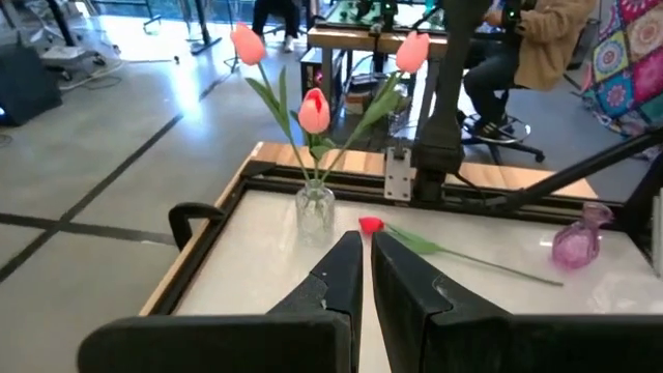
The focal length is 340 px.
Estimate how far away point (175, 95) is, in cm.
305.7
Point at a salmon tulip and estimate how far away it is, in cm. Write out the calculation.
Location: (247, 41)
Opposite edges: (236, 49), (259, 37)
Span in pixels = sqrt((259 - 236)**2 + (49 - 37)**2) = 26 px
Actual span ~ 3.1 cm
Depth = focal length * actual span / span in pixels = 340 * 3.1 / 26 = 40.5 cm
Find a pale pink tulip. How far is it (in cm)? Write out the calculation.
Location: (314, 110)
Opposite edges: (314, 88), (314, 133)
Span in pixels = 133 - 88 = 45 px
Actual span ~ 4.2 cm
Depth = focal length * actual span / span in pixels = 340 * 4.2 / 45 = 31.7 cm
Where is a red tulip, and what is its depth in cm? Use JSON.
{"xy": [371, 224], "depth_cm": 58.2}
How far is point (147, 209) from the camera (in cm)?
186.2
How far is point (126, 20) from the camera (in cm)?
460.5
